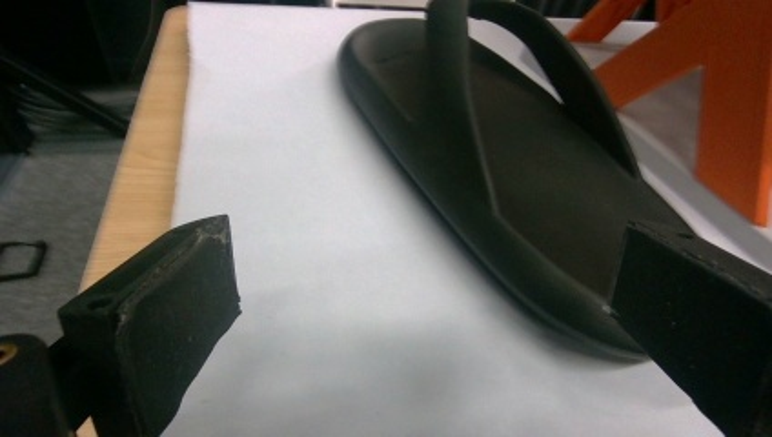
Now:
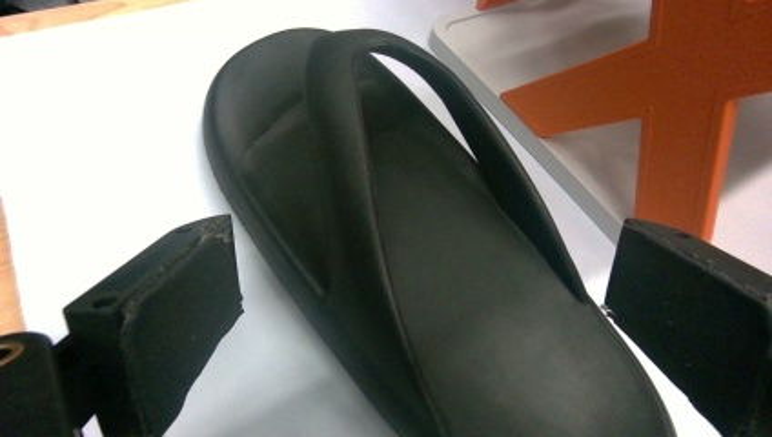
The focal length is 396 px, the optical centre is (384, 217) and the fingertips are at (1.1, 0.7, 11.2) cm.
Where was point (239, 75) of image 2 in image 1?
[374, 30]
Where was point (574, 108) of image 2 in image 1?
[648, 70]
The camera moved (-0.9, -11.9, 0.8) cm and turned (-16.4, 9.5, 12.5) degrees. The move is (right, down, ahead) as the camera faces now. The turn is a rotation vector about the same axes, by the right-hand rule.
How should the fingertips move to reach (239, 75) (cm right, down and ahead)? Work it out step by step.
Same point in image 1: (374, 30)
Lens distortion: small
Corrected for the turn = (374, 30) rotated by (16.4, -9.5, -12.5) degrees = (233, -127)
Disparity in y = -127 - 75 = -202 px
Pixels from centre = -127 - 217 = -344 px
Depth = (focal length × move down - pixels from centre × move ahead) / disparity = (396 × (-11.9) - (-344) × 0.8) / (-202) = (-4712.4 - (-275.2)) / (-202) = -4437.2 / (-202) = 22.0 cm
Right of the camera = (x - centre x) × depth / focal length = (239 - 384) × 22.0 / 396 = -8.1 cm
Down from the camera = (y - centre y) × depth / focal length = (75 - 217) × 22.0 / 396 = -7.9 cm
Offset = (right, down, depth) - fingertips = (-8.1, -7.9, 22.0) - (1.1, 0.7, 11.2) = (-9.2, -8.6, 10.8) cm
Between the fingers? no
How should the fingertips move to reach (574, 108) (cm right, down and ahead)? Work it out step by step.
Same point in image 1: (648, 70)
Lens distortion: small
Corrected for the turn = (648, 70) rotated by (16.4, -9.5, -12.5) degrees = (547, -112)
Disparity in y = -112 - 108 = -220 px
Pixels from centre = -112 - 217 = -329 px
Depth = (focal length × move down - pixels from centre × move ahead) / disparity = (396 × (-11.9) - (-329) × 0.8) / (-220) = (-4712.4 - (-263.2)) / (-220) = -4449.2 / (-220) = 20.2 cm
Right of the camera = (x - centre x) × depth / focal length = (574 - 384) × 20.2 / 396 = 9.7 cm
Down from the camera = (y - centre y) × depth / focal length = (108 - 217) × 20.2 / 396 = -5.6 cm
Offset = (right, down, depth) - fingertips = (9.7, -5.6, 20.2) - (1.1, 0.7, 11.2) = (8.6, -6.3, 9.0) cm
Between the fingers? no
